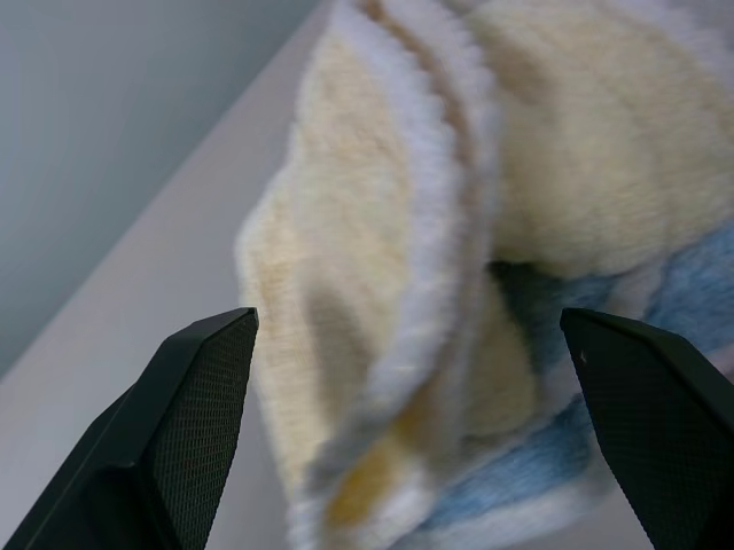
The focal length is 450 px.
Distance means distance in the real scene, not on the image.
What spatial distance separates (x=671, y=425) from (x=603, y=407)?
0.018m

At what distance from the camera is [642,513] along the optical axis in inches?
2.94

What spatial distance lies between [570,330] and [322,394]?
61 mm

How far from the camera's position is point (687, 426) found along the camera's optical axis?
65mm

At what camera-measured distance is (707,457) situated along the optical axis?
62mm

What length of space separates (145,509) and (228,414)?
28 millimetres

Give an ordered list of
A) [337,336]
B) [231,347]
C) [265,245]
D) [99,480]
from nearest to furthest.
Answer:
[99,480]
[231,347]
[337,336]
[265,245]

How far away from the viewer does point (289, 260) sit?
0.485ft

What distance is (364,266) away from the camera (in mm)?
111

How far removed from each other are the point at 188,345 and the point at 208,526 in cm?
3.2

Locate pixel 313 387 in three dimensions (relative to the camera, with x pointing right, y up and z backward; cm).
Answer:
(-1.3, -3.0, -12.1)

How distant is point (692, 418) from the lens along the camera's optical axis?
0.064 m

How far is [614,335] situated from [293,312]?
8.7cm

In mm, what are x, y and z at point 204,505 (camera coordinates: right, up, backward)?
(-26, -38, -74)

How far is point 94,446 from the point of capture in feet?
0.196

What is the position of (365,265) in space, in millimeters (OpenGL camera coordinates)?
(1, 2, -110)

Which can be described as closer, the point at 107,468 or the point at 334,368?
the point at 107,468

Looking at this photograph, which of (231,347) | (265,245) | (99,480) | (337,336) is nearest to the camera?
(99,480)

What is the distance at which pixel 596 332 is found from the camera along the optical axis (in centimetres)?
8.8

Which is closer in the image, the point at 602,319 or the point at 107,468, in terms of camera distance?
the point at 107,468

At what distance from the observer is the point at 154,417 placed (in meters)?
0.062

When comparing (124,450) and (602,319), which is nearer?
(124,450)

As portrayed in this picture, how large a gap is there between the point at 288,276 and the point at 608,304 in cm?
9.1
